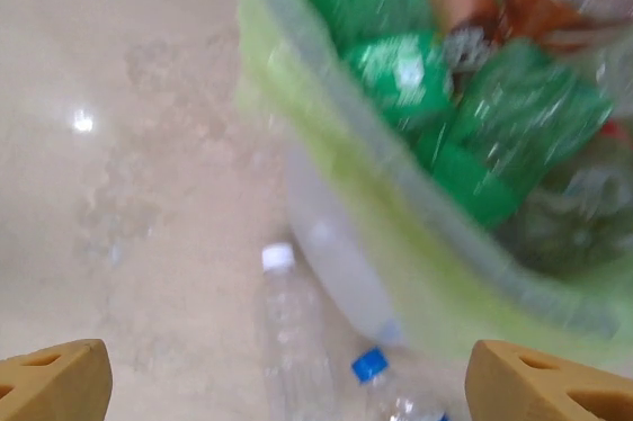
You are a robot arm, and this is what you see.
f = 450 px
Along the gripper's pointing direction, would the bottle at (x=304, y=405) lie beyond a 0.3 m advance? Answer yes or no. No.
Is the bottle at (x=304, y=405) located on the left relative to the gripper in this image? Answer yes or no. No.
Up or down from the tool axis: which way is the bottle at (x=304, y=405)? Down.
